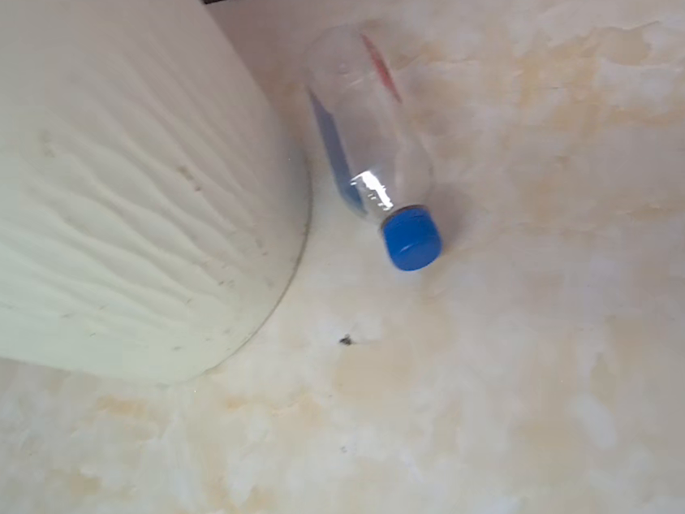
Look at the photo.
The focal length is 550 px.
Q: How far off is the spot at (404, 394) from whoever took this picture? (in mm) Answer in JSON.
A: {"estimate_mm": 307}
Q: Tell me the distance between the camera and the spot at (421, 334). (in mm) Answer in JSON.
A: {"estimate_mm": 315}
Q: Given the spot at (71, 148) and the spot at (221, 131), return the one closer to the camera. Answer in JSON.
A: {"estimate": "spot at (71, 148)"}
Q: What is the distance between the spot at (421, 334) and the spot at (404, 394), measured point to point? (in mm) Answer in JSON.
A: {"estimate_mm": 33}
